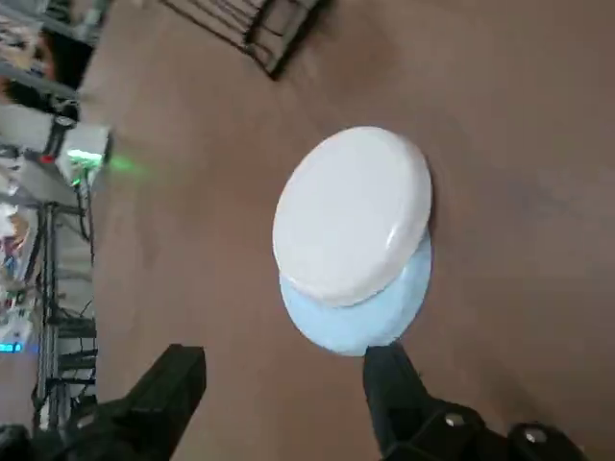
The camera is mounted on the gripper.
**Pick the nearer of the white plate at (x=353, y=217) and the spot at (x=25, y=364).**
the white plate at (x=353, y=217)

**Is the spot at (x=214, y=97) nearer than 160 cm to the camera or not? Write 1 for yes and 0 for no.**
1

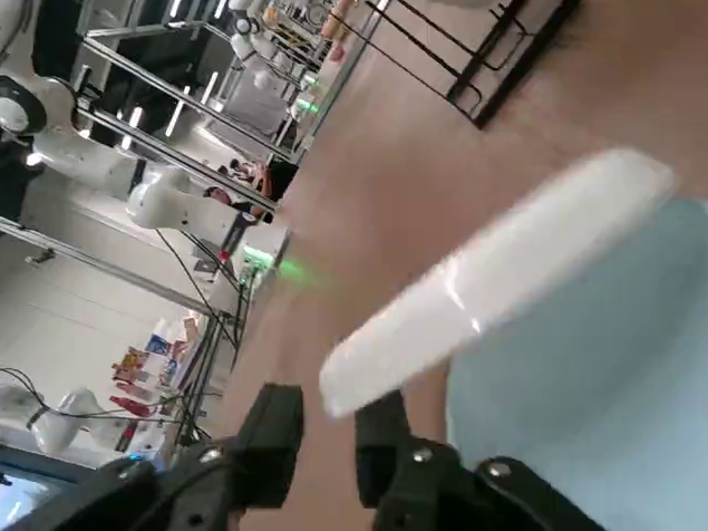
**Pick the nearer of the blue plate at (x=600, y=375) and the spot at (x=244, y=95).**
the blue plate at (x=600, y=375)

**Is the spot at (x=444, y=199) nearer than 110 cm to the camera or not? Write 1 for yes and 0 for no.**
1

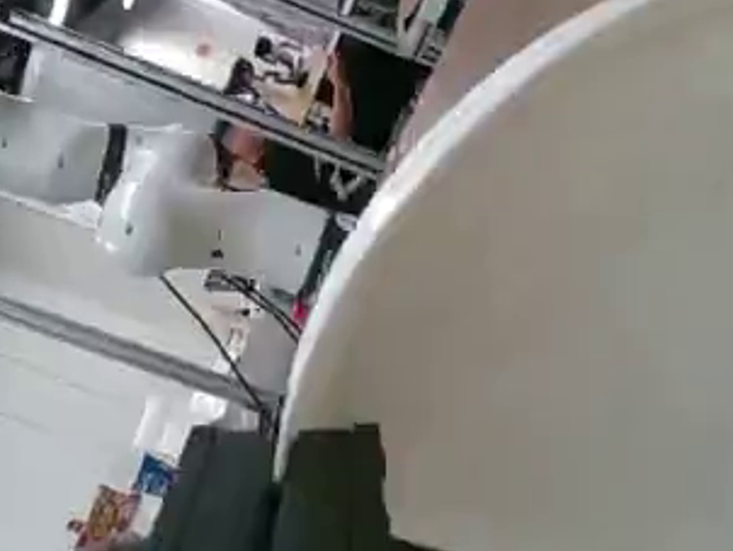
**Pick the nearer of the spot at (x=192, y=61) and the spot at (x=141, y=173).**
the spot at (x=141, y=173)

**Is the spot at (x=54, y=540) nearer than 300 cm to the camera or not? Write 1 for yes and 0 for no.**
0

